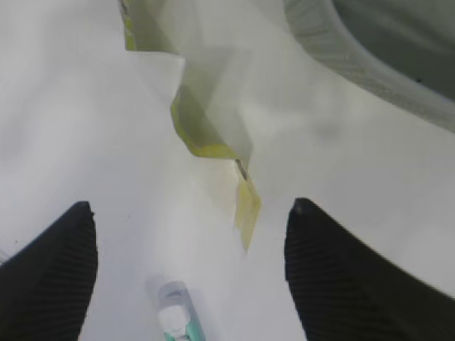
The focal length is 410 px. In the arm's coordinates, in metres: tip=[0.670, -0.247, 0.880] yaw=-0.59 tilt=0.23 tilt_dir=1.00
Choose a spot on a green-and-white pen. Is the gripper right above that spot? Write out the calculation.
Green-and-white pen: at (174, 311)
Where the gripper would land: (185, 145)
Offset right in the picture ≈ -0.006 m
Offset up in the picture ≈ -0.080 m
Picture right, in the arm's axes = (cos(yaw), sin(yaw)) = (cos(-0.59), sin(-0.59)) = (0.831, -0.556)
Picture up, in the arm's axes = (-sin(yaw), cos(yaw)) = (0.556, 0.831)
Move = offset right × picture right + offset up × picture up = -0.006 × (0.831, -0.556) + (-0.080) × (0.556, 0.831) = (-0.049, -0.063) m
Target = tip + move = (0.670, -0.247) + (-0.049, -0.063) = (0.621, -0.310) m
Length of the move = √((-0.049)² + (-0.063)²) = 0.080 m
Lined up (within 0.02 m)? 0.080 ≥ 0.02, so no
